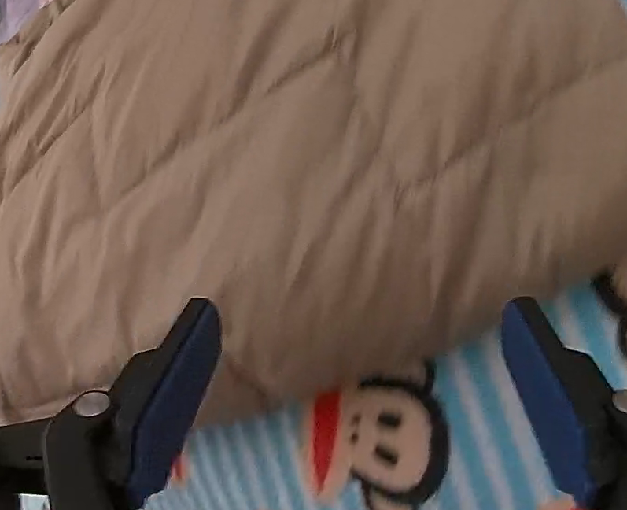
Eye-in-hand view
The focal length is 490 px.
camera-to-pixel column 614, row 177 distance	12.8 centimetres.
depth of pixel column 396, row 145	16.0 centimetres.
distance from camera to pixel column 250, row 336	17.9 centimetres.
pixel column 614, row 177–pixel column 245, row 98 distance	14.0 centimetres.
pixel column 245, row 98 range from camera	18.7 centimetres.
